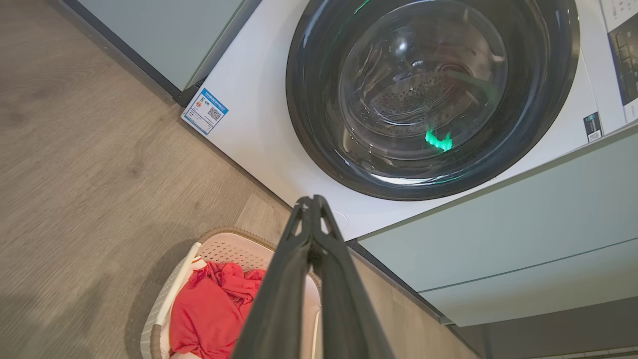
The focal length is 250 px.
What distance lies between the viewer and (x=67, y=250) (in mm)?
362

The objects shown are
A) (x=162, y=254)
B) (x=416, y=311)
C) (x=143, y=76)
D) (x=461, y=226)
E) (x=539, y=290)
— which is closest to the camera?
(x=162, y=254)

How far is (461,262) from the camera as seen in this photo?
81.4 cm

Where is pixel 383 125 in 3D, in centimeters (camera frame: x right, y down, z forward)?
(14.0, -10.1, 52.4)

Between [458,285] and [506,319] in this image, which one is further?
[506,319]

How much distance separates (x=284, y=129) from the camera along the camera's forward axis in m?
0.553

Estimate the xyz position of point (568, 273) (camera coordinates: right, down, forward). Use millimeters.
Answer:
(845, 344, 778)

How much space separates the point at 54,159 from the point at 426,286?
114.8 cm

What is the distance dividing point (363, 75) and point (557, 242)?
2.499 ft

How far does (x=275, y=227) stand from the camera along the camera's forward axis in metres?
0.688

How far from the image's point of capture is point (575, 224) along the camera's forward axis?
2.053 feet

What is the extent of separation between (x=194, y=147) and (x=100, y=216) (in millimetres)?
255

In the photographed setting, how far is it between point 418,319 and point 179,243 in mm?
1047

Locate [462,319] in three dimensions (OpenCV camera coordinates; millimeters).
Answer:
(683, 697, 1128)

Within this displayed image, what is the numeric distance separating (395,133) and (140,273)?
0.558 metres

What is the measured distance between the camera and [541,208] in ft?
1.981

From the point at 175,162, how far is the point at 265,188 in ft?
0.821

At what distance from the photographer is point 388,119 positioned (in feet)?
1.696

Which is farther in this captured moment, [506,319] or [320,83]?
[506,319]

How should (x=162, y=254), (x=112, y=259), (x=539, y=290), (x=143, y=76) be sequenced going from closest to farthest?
(x=112, y=259), (x=162, y=254), (x=143, y=76), (x=539, y=290)

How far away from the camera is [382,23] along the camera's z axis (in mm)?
392

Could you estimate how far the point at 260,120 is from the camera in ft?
1.807

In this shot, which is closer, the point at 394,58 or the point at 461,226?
the point at 394,58
